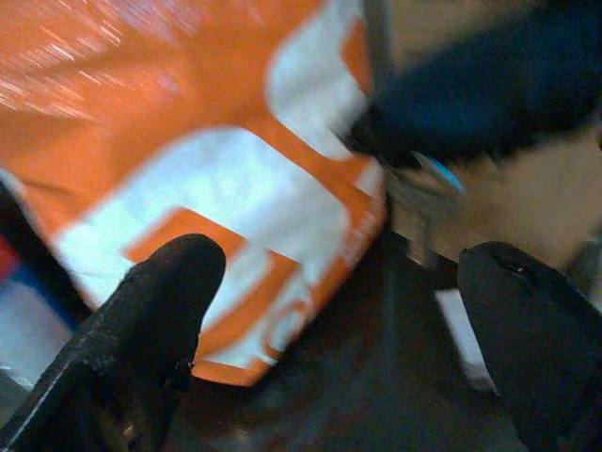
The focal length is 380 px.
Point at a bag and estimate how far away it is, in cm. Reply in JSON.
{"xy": [189, 141], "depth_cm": 24.7}
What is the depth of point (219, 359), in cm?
33.5
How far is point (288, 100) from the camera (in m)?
0.284
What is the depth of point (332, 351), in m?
0.364
